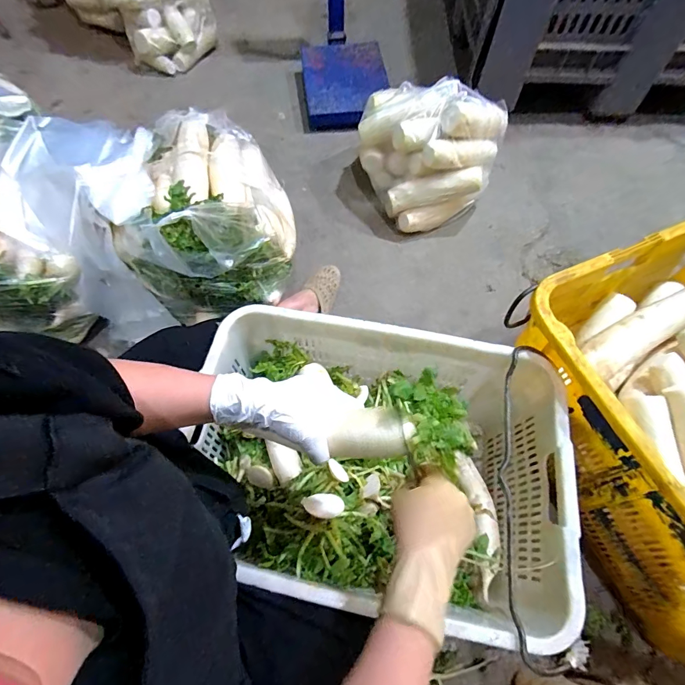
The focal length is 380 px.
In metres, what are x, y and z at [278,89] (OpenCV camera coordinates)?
(-0.239, -0.927, 1.455)

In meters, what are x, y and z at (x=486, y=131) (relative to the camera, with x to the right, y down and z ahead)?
(0.370, -0.539, 1.021)

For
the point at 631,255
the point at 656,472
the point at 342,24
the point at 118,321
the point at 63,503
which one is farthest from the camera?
the point at 342,24

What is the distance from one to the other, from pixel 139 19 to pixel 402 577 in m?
1.92

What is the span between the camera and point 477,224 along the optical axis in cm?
116.5

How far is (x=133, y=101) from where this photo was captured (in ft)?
4.80

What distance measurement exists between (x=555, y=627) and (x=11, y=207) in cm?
111.2

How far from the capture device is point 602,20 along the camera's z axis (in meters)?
1.19

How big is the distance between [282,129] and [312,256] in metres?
0.60

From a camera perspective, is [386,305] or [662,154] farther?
[662,154]

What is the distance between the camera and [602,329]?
735 millimetres

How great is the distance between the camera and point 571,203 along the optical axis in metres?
1.24

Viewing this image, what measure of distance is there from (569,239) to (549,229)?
0.213 ft

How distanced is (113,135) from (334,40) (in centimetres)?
119.3

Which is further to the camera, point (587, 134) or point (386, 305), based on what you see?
point (587, 134)

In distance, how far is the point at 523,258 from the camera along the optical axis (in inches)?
44.29

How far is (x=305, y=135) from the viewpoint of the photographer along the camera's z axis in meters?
1.35

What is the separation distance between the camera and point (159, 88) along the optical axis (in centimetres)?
147.7

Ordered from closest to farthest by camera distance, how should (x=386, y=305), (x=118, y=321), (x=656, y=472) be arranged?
(x=656, y=472) < (x=118, y=321) < (x=386, y=305)

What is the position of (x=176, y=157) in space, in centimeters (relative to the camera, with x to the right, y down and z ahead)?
(-34.3, -37.8, 80.2)

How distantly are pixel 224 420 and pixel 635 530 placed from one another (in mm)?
640

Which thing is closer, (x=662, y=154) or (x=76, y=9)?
(x=662, y=154)

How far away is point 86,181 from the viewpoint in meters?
0.74
